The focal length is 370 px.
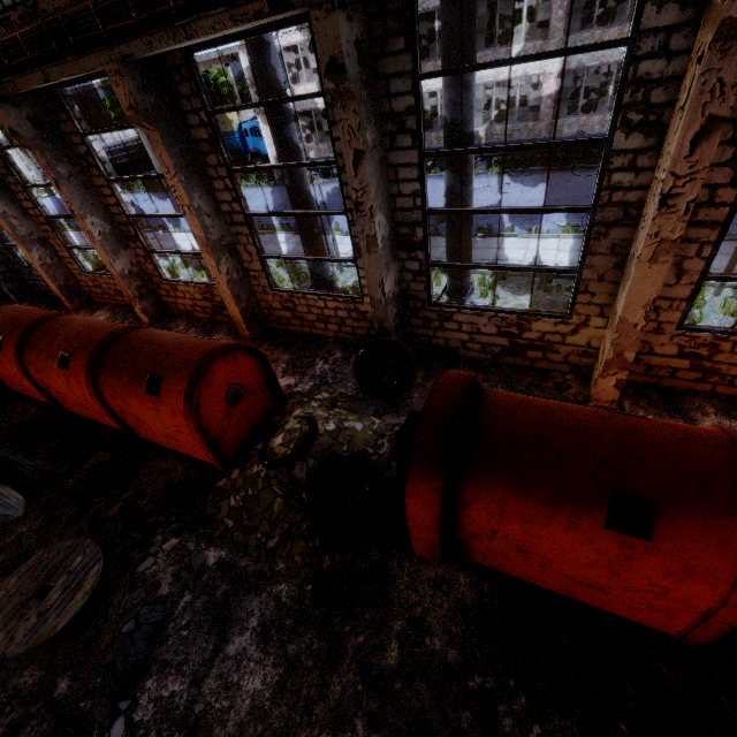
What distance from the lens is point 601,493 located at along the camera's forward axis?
12.9 ft

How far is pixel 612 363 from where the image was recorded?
256 inches

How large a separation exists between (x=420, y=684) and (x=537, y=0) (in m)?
56.4

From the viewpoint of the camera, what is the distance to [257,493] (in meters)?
6.75

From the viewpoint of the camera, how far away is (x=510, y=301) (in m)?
11.2

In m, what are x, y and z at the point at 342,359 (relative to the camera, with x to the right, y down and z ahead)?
(-0.67, -0.22, 9.55)

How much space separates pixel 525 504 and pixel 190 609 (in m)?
5.15

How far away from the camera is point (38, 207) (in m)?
12.4

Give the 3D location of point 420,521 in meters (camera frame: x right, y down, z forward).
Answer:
(0.68, 1.98, 4.79)

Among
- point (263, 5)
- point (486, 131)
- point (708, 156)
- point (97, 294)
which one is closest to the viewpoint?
point (708, 156)

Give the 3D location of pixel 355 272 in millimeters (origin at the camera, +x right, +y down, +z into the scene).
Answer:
(-515, -3741, 14336)

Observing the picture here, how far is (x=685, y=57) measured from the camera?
4.44 meters

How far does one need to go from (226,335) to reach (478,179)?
56.3 feet

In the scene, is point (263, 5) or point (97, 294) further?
point (97, 294)

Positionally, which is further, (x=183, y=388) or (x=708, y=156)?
(x=183, y=388)

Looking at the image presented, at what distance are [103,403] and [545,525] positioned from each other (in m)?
8.65

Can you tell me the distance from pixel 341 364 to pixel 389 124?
5243 millimetres

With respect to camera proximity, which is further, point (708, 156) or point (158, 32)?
point (158, 32)

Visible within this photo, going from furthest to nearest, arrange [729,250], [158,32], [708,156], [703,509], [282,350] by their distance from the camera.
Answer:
[729,250], [282,350], [158,32], [708,156], [703,509]

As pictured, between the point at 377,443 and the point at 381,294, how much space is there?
3.06m

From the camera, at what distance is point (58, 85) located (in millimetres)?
8695

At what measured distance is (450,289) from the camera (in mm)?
8961

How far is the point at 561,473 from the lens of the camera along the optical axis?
412cm
